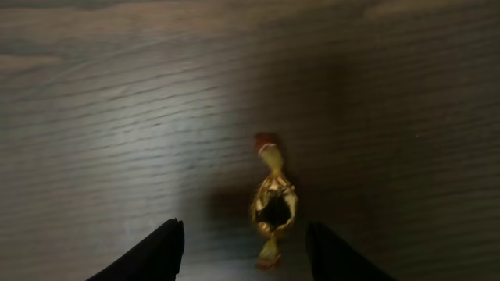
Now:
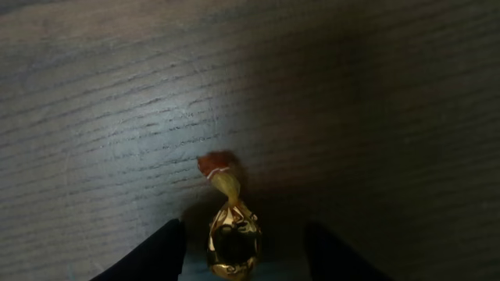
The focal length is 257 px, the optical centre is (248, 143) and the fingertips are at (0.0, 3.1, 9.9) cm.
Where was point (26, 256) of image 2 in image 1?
[92, 210]
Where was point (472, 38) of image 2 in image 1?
[473, 57]
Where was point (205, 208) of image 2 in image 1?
[246, 185]
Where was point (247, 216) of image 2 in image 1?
[288, 184]
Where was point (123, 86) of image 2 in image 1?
[189, 73]
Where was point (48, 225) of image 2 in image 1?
[112, 186]
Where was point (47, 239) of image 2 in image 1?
[110, 197]
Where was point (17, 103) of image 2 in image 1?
[101, 81]
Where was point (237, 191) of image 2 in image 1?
[281, 166]
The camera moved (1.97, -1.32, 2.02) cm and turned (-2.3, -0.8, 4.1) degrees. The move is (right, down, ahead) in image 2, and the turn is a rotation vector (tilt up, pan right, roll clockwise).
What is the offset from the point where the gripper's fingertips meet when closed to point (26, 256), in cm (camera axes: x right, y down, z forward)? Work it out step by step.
Match in image 1: (92, 210)
Lens distortion: small
Corrected for the turn = (92, 210) rotated by (2.3, 0.8, -4.1) degrees = (103, 209)
Shift in x = 103 - 26 = 77 px
Pixels from centre = 103 - 248 = -145 px
Depth = (focal length * move right - pixels from centre * move ahead) / shift = (257 * 1.97 - (-145) * 2.02) / 77 = (506.29 - (-292.9)) / 77 = 799.19 / 77 = 10.4 cm
Right of the camera = (x - centre x) * depth / focal length = (26 - 248) * 10.4 / 257 = -9.0 cm
Down from the camera = (y - centre y) * depth / focal length = (256 - 143) * 10.4 / 257 = 4.6 cm
From the fingertips = (right, down, depth) - fingertips = (-9.0, 4.6, 10.4) - (0.0, 3.1, 9.9) = (-9.0, 1.5, 0.5) cm
Would closing now pinch that exact spot? no
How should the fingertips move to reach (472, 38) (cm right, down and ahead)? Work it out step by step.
Match in image 1: (473, 57)
Lens distortion: small, but the parallax is too slight for a reliable depth
Estimated depth: about 9.6 cm
Right of the camera = (x - centre x) * depth / focal length = (472 - 248) * 9.6 / 257 = 8.4 cm
Down from the camera = (y - centre y) * depth / focal length = (38 - 143) * 9.6 / 257 = -3.9 cm
From the fingertips = (right, down, depth) - fingertips = (8.4, -3.9, 9.6) - (0.0, 3.1, 9.9) = (8.4, -7.0, -0.3) cm
Would closing now pinch that exact spot? no
